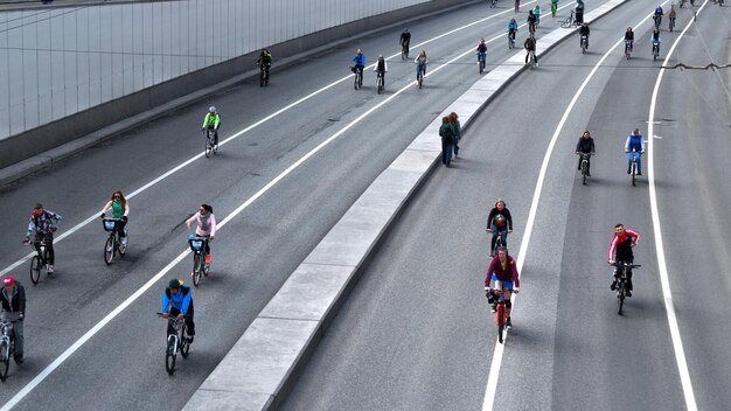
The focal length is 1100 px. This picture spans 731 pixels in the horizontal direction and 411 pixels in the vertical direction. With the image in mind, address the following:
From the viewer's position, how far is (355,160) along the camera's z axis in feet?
107

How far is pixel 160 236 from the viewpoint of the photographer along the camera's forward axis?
25.0 metres

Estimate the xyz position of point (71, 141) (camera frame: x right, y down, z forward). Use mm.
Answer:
(-8807, -1909, 33094)

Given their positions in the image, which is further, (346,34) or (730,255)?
(346,34)

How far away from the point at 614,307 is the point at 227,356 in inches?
297

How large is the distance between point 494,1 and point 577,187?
161 feet

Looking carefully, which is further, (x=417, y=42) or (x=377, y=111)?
(x=417, y=42)

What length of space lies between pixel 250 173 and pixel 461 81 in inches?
708

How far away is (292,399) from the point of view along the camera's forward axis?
54.1ft

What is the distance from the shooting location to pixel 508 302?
18.5 meters

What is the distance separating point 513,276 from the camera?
1867 cm

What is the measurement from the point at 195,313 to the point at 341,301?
2.68 metres

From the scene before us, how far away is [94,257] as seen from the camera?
2341 cm

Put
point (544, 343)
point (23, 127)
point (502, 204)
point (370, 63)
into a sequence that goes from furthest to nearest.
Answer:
point (370, 63) > point (23, 127) > point (502, 204) > point (544, 343)

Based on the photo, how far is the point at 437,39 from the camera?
59.5m

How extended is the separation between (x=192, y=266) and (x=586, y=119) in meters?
20.1

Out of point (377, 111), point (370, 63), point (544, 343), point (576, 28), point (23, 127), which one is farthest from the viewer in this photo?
point (576, 28)

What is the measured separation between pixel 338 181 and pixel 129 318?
11010 millimetres

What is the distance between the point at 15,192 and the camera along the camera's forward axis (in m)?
28.3

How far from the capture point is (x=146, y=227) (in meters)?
25.7

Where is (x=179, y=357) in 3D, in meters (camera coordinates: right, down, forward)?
(-3.07, 2.51, 18.17)

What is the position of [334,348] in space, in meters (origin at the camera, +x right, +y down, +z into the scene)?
(-0.52, 2.39, 18.45)

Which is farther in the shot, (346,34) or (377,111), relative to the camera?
(346,34)
